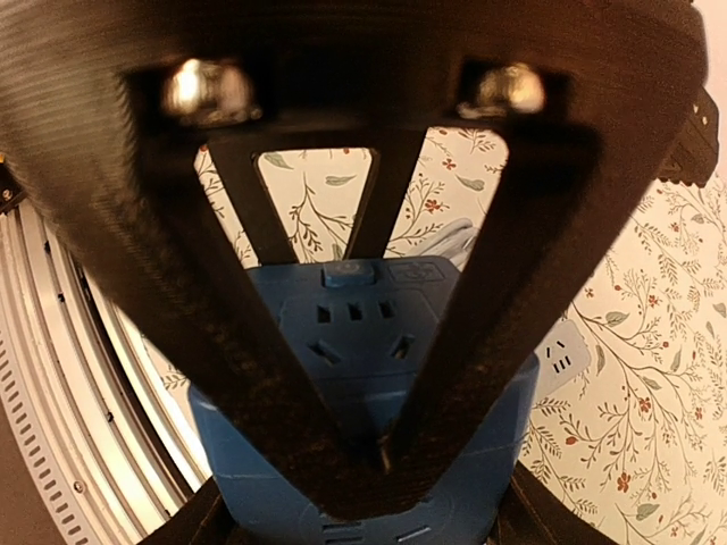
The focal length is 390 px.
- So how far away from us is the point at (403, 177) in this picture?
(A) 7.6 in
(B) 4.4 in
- B
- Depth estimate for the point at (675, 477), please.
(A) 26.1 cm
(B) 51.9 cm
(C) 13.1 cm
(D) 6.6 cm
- A
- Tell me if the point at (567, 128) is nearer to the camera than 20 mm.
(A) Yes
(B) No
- B
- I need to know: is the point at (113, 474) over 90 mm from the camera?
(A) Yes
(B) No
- A
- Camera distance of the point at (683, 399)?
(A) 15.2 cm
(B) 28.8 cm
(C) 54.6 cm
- B
